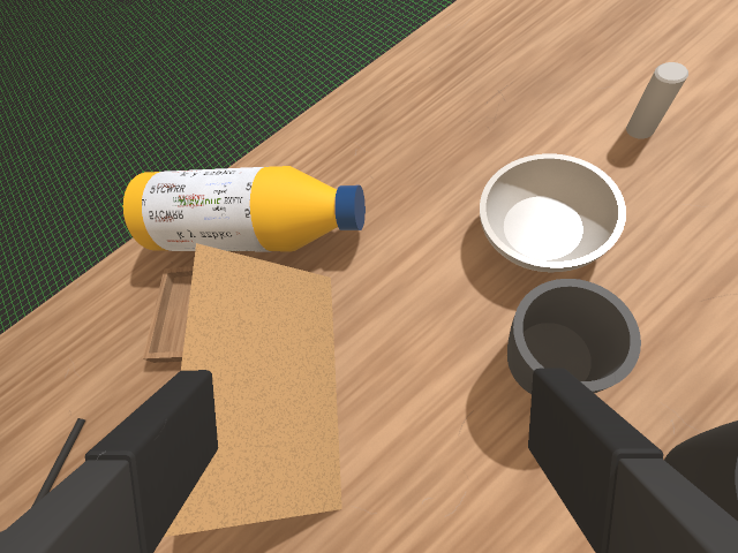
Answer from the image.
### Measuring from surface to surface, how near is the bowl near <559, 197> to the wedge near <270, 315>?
around 4.2in

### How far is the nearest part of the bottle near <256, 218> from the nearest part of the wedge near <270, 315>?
around 0.5in

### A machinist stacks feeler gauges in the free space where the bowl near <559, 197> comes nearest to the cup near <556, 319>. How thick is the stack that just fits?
around 0.7in

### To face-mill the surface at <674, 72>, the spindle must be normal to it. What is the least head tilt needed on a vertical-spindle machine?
around 0 deg

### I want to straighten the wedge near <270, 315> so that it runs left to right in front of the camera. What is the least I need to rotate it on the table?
around 85 deg

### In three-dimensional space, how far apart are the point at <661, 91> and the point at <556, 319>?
around 6.2in

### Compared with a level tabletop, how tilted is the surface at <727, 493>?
around 89 deg

